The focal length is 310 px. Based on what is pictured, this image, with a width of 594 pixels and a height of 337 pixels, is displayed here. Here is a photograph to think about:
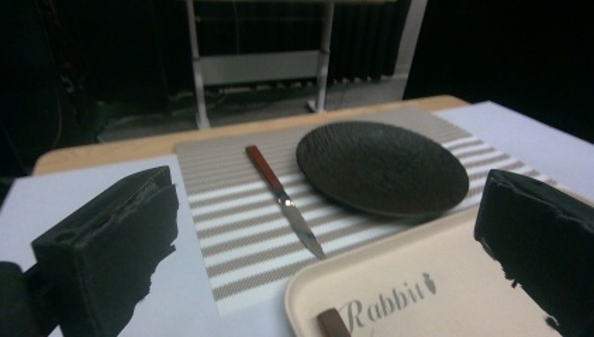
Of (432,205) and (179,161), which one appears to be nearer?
(432,205)

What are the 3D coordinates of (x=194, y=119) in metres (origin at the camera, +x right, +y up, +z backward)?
(-0.628, 0.303, -1.882)

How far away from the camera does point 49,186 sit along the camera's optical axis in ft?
1.101

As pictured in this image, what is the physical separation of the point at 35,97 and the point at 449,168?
138.5 cm

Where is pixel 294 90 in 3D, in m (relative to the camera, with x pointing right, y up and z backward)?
(-0.016, 0.597, -2.359)

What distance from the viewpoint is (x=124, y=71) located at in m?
1.564

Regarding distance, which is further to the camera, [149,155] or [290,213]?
[149,155]

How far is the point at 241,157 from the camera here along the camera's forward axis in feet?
1.336

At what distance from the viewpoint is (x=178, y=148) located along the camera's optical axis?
1.381 feet

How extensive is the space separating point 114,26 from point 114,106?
1.820 feet

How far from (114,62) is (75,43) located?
251mm

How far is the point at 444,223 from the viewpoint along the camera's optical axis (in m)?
0.309

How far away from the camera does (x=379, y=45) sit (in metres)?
2.490

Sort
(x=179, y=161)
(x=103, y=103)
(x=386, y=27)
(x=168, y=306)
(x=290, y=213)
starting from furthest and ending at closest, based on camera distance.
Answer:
(x=386, y=27) > (x=103, y=103) > (x=179, y=161) > (x=290, y=213) > (x=168, y=306)

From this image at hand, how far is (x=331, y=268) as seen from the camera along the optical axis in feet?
0.852

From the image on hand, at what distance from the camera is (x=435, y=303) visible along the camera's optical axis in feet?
0.799

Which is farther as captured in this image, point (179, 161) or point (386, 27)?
point (386, 27)

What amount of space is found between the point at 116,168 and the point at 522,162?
1.820ft

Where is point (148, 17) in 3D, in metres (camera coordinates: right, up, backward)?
(-0.656, 0.666, -1.342)

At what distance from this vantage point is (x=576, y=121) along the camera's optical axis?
2.996 ft

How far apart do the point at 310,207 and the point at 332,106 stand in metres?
1.911

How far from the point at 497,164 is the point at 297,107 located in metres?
1.747

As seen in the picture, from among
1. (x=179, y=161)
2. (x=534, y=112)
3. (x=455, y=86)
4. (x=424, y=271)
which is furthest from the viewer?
(x=455, y=86)
